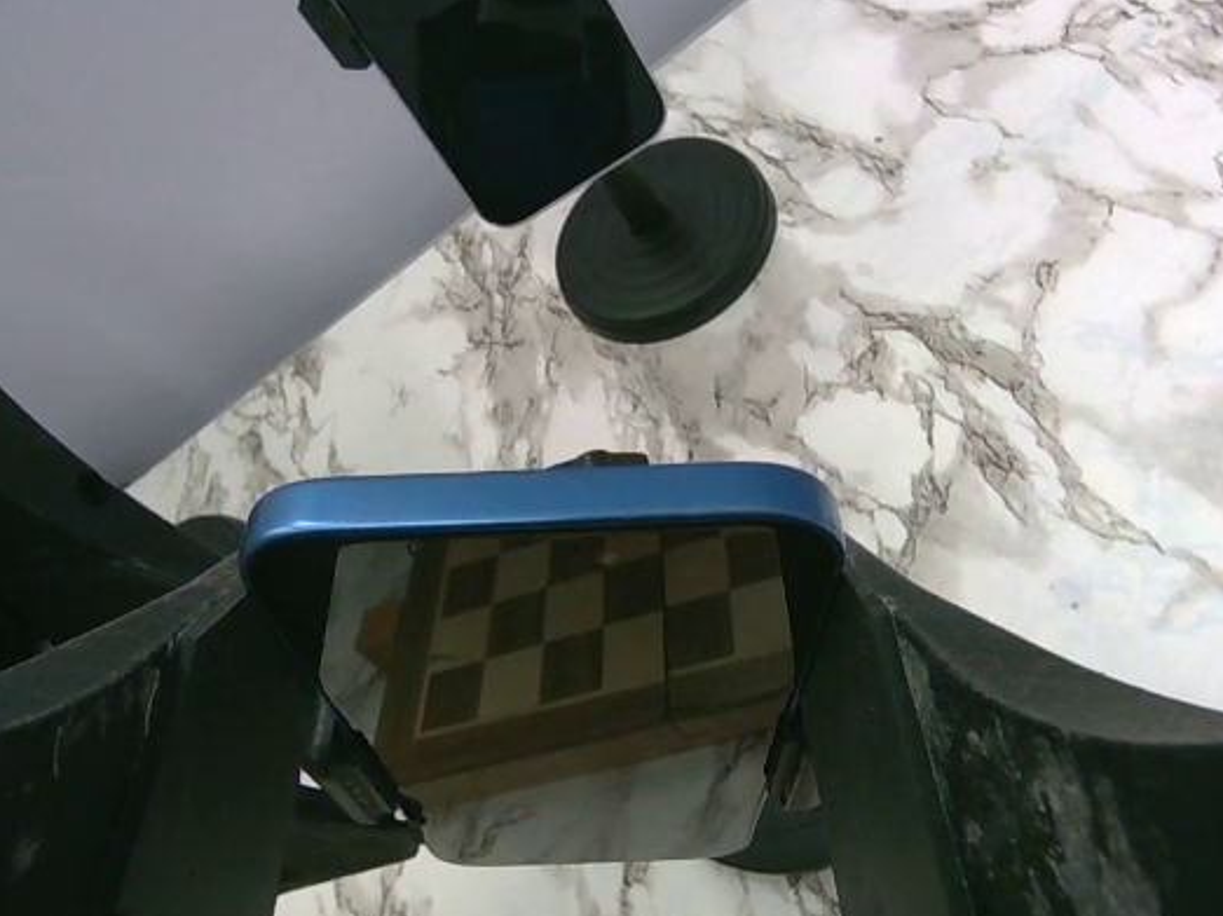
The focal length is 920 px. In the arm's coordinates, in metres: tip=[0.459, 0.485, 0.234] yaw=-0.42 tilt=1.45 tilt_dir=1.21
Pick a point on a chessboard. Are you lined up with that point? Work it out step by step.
Chessboard: at (549, 659)
Where the gripper would land if lowered vertically: (860, 770)
Error right in the picture ~ 0.006 m (as if seen from straight overhead; perspective puts the point's pixel left of the landing spot)
Error up in the picture ~ -0.025 m (as if seen from straight overhead; perspective puts the point's pixel above the landing spot)
Picture right, in the arm's axes = (cos(yaw), sin(yaw)) = (cos(-0.42), sin(-0.42)) = (0.913, -0.408)
Picture up, in the arm's axes = (-sin(yaw), cos(yaw)) = (0.408, 0.913)
Move = error right * picture right + error up * picture up = 0.006 * (0.913, -0.408) + (-0.025) * (0.408, 0.913) = (-0.005, -0.025) m
Goal = tip + move = (0.459, 0.485) + (-0.005, -0.025) = (0.454, 0.460) m
Distance to move = sqrt((-0.005)**2 + (-0.025)**2) = 0.025 m
Lined up (within 0.02 m)? 0.025 >= 0.02, so no
